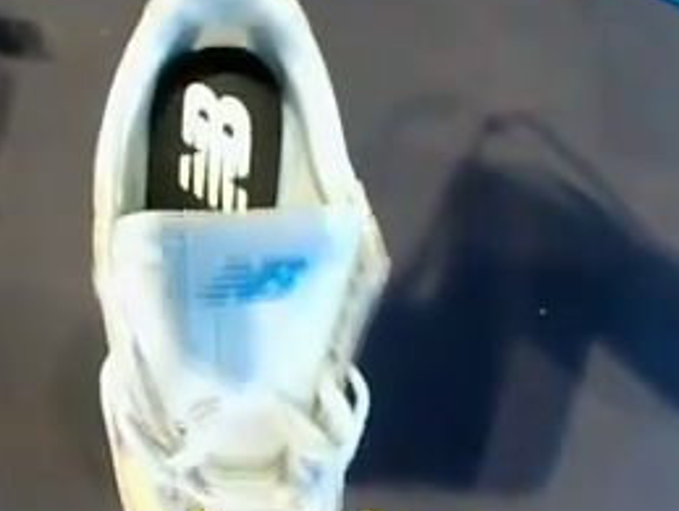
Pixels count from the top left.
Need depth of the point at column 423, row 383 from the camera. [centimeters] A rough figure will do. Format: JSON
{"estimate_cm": 28}
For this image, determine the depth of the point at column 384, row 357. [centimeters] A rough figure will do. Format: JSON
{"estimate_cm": 28}
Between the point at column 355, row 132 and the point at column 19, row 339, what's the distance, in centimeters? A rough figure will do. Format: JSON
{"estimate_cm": 20}
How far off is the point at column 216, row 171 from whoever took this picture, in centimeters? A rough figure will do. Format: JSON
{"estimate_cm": 23}
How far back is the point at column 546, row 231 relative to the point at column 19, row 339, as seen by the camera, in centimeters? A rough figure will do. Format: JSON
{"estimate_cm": 7}
